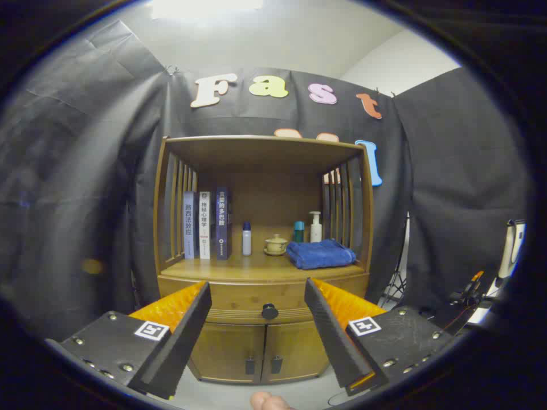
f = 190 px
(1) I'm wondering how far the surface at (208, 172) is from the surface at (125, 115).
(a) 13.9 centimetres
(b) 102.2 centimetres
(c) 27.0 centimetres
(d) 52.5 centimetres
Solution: d
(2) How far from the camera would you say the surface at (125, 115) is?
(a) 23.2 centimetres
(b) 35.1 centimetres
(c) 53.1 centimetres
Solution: c
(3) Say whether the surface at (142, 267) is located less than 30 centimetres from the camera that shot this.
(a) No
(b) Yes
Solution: a
